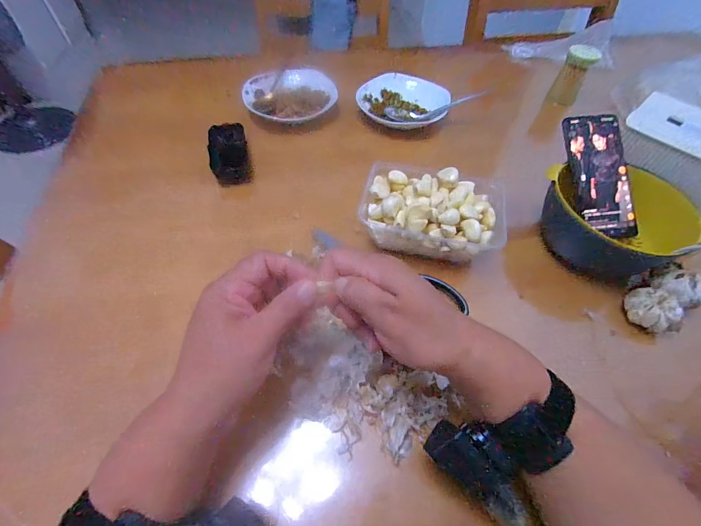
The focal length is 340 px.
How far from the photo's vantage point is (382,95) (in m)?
0.605

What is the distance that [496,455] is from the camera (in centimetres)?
24.5

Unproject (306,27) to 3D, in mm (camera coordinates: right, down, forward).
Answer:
(-142, -753, 1097)

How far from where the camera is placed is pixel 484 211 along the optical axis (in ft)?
1.284

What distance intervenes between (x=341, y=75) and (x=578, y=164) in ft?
3.179

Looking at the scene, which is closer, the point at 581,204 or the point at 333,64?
the point at 581,204

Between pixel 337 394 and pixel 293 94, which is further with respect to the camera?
pixel 293 94

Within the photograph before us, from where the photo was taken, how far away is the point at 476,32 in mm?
903

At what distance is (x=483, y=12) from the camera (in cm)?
87.0

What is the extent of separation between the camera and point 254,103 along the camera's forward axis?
0.569 meters

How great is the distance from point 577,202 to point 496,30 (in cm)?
68.8

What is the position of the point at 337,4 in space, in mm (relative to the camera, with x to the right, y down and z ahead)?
(-39, -794, 1052)

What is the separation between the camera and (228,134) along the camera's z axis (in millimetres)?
495

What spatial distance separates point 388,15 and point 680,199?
981 millimetres

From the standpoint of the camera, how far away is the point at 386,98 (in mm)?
598

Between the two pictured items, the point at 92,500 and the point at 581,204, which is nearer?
the point at 92,500

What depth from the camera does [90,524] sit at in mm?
193

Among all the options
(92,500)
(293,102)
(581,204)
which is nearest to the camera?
(92,500)

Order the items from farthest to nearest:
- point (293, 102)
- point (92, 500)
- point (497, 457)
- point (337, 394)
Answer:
point (293, 102), point (337, 394), point (497, 457), point (92, 500)

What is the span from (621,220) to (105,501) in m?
0.545

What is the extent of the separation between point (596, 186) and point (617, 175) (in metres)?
0.031

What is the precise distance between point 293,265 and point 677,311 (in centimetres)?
38.9

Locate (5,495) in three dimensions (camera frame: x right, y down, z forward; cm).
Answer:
(-31.7, 21.4, 31.5)
